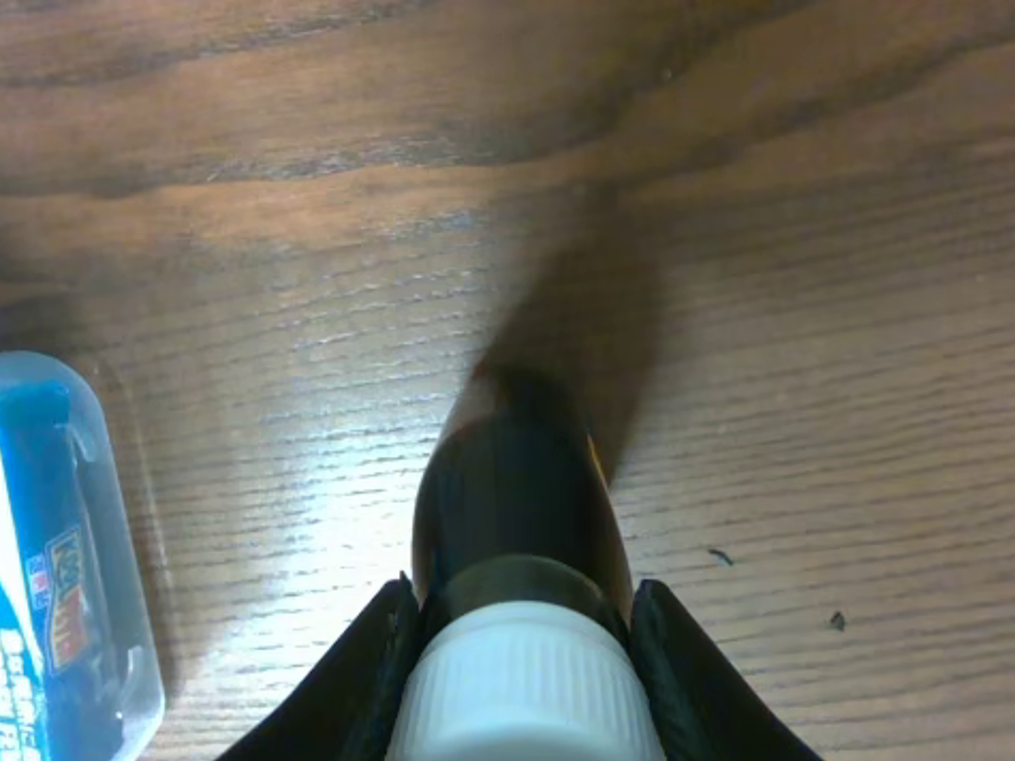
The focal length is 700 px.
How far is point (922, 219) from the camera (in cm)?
15.5
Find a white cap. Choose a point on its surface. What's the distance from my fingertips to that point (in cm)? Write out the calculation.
Where the fingertips would meet: pixel (524, 636), depth ≈ 9.5 cm
White cap: pixel (524, 695), depth ≈ 6.6 cm
Ahead = object depth - fingertip depth = 6.6 - 9.5 = -2.9 cm
Right of the fingertips ≈ 0.0 cm
Down from the fingertips ≈ -0.5 cm
Distance = √(ahead² + right² + down²) = √((-2.9)² + 0.0² + (-0.5)²) = 2.9 cm
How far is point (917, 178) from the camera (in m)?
0.15
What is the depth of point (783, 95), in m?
0.15
